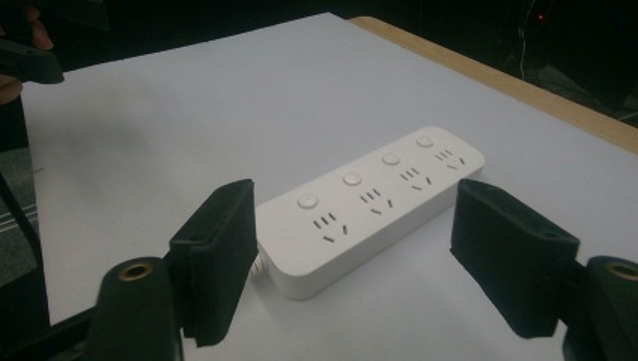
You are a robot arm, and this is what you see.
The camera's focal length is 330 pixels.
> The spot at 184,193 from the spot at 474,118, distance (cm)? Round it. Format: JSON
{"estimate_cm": 33}
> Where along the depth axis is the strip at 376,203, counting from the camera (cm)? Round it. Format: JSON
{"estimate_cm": 24}
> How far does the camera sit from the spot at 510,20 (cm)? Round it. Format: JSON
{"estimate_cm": 186}
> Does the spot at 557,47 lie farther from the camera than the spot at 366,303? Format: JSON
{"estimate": true}
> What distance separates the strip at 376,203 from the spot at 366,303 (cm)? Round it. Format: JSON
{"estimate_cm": 7}
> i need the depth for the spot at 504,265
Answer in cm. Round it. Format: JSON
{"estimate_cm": 8}
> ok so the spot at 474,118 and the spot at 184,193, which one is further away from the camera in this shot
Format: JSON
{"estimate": "spot at 474,118"}
